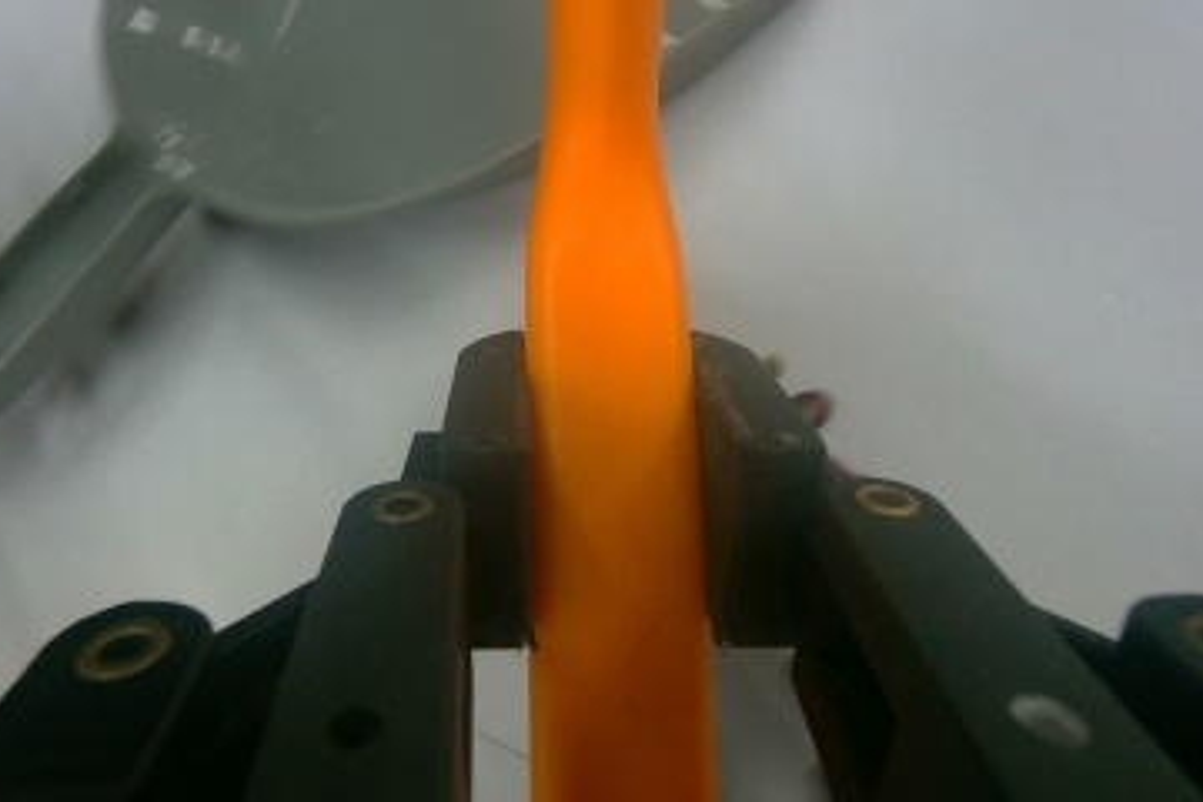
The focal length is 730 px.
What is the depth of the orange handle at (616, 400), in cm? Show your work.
Actual size ≈ 1.7 cm
Edges: (536, 401), (690, 400)
Size in the image = √((690 - 536)² + (401 - 400)²) = 154 px
Depth = focal length · actual size / size in the image = 730 · 1.7 / 154 = 8.1 cm
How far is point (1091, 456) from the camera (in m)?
0.130
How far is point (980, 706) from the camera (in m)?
0.048
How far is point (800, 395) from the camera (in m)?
0.149
